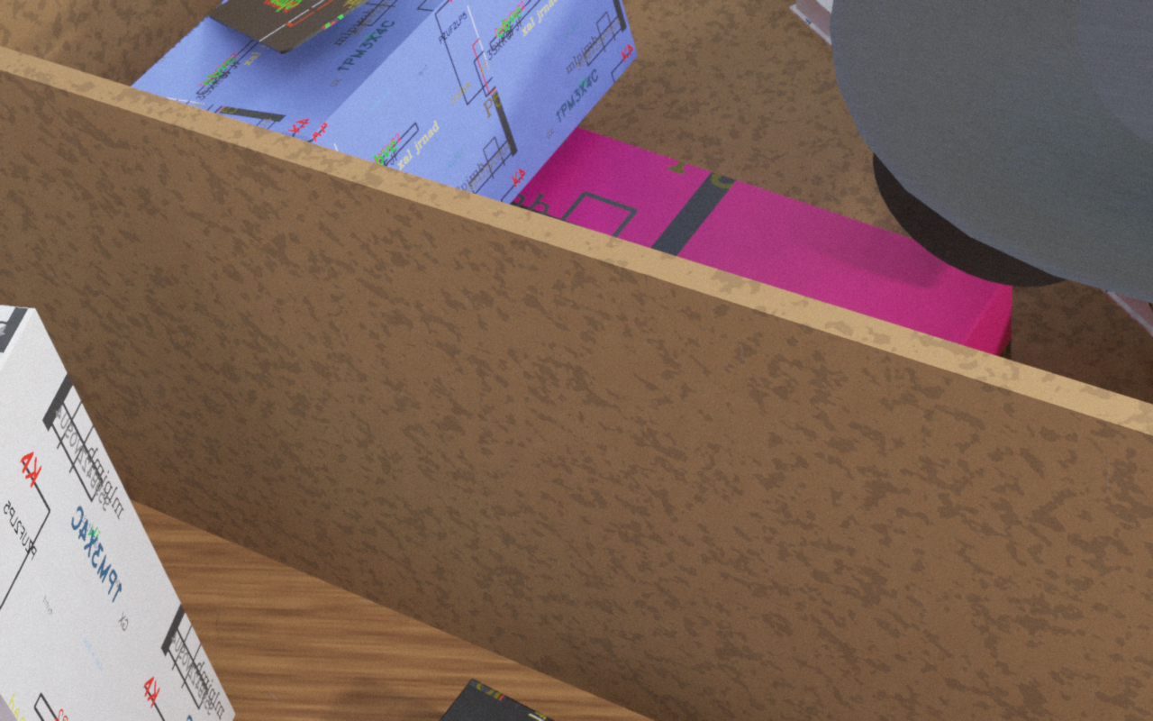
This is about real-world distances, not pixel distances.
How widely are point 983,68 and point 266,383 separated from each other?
0.601 ft

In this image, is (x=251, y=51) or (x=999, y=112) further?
(x=251, y=51)

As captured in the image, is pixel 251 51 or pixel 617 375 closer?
pixel 617 375

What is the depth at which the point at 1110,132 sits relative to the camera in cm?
45.4

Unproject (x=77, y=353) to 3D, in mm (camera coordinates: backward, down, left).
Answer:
(-543, -2, 130)

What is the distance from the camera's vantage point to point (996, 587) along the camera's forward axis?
0.401 meters

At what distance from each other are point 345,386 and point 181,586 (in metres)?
0.121

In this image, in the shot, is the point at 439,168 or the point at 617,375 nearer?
the point at 617,375

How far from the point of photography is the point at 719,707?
0.498 metres

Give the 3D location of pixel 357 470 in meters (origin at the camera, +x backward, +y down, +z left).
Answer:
(-0.507, 0.027, 0.053)

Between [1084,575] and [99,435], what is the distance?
295mm

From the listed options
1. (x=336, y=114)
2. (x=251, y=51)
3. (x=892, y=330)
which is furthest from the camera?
(x=251, y=51)

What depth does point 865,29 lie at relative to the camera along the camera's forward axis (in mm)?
483

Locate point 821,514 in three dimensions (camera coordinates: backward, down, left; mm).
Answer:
(-415, 31, -49)

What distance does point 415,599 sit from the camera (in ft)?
1.784

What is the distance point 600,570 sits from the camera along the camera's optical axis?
0.480m

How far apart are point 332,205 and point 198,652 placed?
144 mm

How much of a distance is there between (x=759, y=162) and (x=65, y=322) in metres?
0.225

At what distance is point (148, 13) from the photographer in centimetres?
63.4

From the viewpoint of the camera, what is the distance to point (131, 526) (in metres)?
0.475

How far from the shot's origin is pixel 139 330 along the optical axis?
0.514 m

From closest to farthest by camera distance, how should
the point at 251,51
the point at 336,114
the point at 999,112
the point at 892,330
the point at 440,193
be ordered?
the point at 892,330
the point at 440,193
the point at 999,112
the point at 336,114
the point at 251,51
